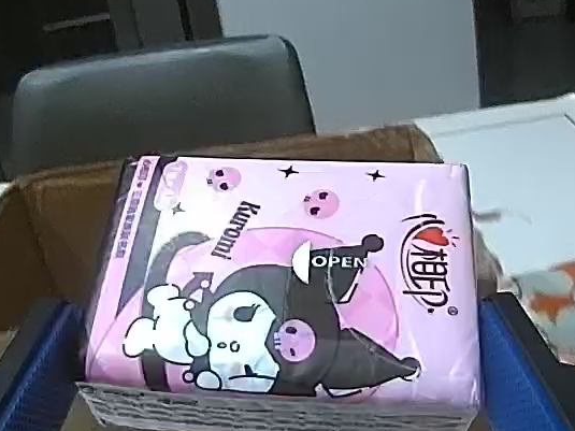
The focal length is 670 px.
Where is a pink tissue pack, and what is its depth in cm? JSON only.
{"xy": [287, 288], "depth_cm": 10.7}
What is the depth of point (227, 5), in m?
1.478
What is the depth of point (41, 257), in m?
0.371
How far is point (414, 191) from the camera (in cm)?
11.7
